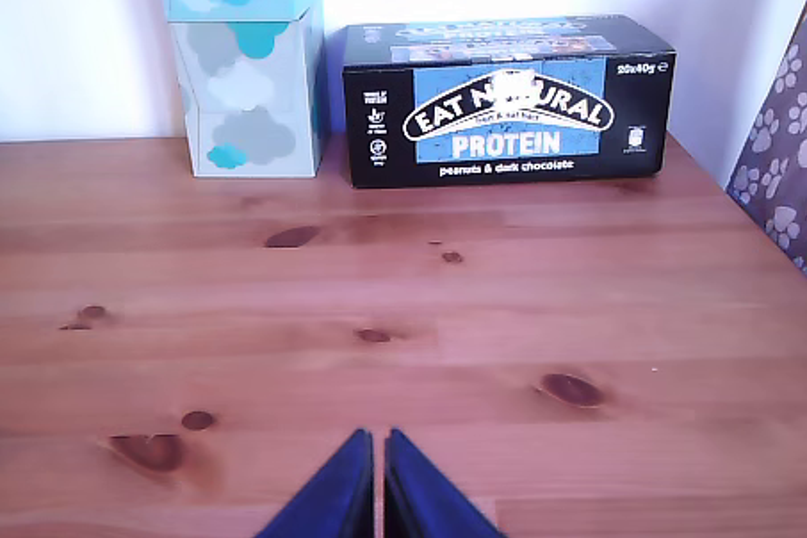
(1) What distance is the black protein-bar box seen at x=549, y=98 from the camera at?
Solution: 0.575m.
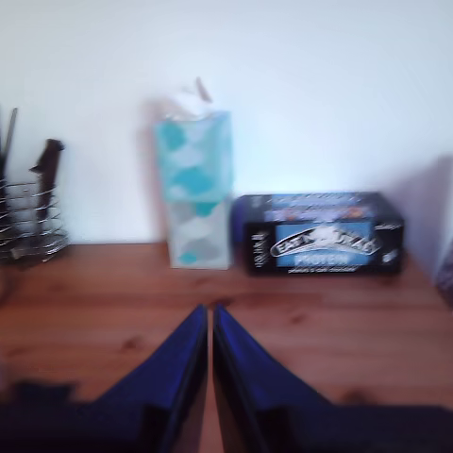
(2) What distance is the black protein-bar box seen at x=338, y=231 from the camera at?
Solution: 0.631m.
